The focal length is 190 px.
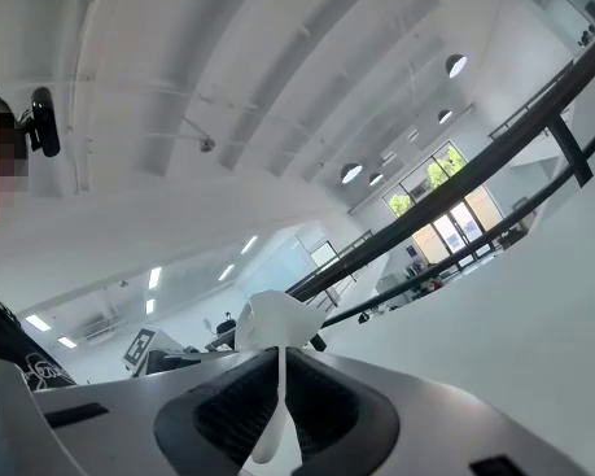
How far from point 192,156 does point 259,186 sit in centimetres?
219.1

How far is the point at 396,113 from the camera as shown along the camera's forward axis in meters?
6.46

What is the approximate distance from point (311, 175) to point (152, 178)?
515.8 centimetres

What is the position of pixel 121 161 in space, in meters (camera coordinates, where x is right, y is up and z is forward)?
(-3.196, 1.500, 2.724)

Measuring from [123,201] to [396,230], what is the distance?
13.952 feet

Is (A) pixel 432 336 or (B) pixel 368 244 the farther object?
(B) pixel 368 244

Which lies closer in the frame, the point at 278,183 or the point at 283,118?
the point at 283,118

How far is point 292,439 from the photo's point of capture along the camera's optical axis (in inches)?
15.60

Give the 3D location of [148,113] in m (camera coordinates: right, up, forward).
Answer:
(-2.466, 2.191, 2.530)

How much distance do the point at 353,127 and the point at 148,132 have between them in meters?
6.04

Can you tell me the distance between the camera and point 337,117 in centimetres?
562.0

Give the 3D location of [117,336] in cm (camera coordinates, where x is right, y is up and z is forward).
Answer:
(-674.3, -358.3, 506.0)

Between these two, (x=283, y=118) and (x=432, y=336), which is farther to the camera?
(x=283, y=118)

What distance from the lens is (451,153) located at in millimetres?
6694

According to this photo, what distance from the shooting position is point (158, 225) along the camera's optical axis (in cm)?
328.1

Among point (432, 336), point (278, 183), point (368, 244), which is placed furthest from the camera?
point (278, 183)

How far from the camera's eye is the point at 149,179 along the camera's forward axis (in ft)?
11.23

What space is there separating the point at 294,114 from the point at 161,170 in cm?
366.7

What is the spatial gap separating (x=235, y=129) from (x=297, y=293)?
14.600 ft

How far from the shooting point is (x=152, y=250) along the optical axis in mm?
3017

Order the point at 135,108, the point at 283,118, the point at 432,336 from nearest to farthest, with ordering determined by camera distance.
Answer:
the point at 432,336 → the point at 135,108 → the point at 283,118

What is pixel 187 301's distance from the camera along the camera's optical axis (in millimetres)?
6938

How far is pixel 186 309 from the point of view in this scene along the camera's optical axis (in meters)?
6.71
